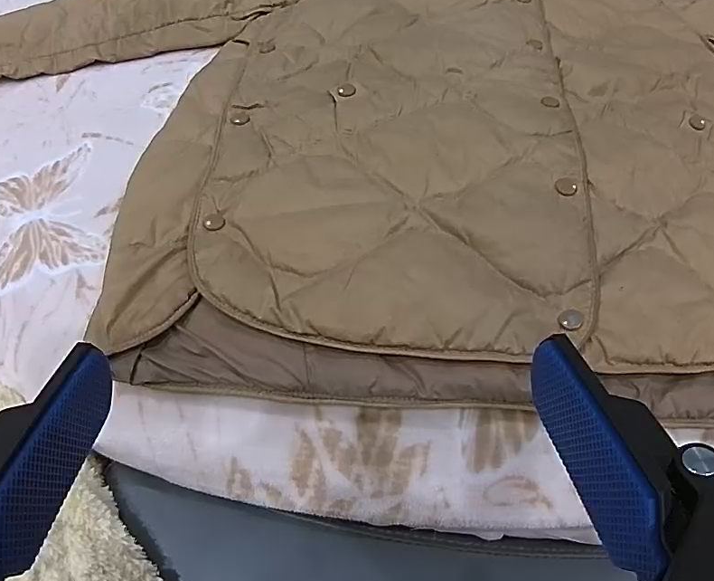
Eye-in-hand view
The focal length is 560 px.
* **depth to pixel (68,124):** 0.407 m
* **pixel (704,56) distance from viewpoint:** 0.411 m
* **pixel (555,580) z distance from camera:** 0.273 m
